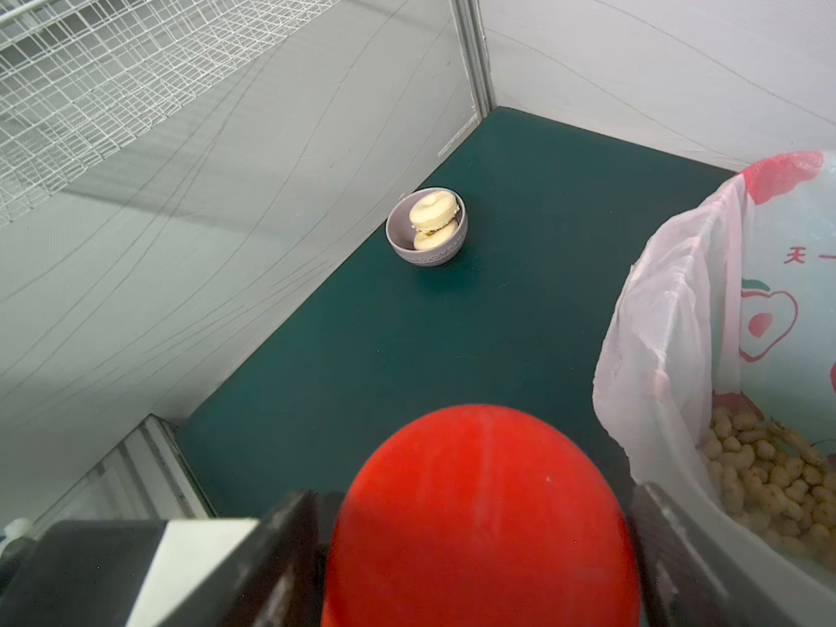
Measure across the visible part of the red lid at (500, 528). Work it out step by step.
True size: about 6.1 cm
Opposite edges: (336, 528), (626, 528)
Size in pixels = 626 - 336 = 290 px
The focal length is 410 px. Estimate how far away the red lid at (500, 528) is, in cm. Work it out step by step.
Depth = focal length * true size / size in pixels = 410 * 6.1 / 290 = 8.6 cm
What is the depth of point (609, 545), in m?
0.084
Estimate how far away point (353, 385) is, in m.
0.524
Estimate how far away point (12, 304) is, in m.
0.434
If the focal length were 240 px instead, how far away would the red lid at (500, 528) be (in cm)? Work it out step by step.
Depth = focal length * true size / size in pixels = 240 * 6.1 / 290 = 5.0 cm
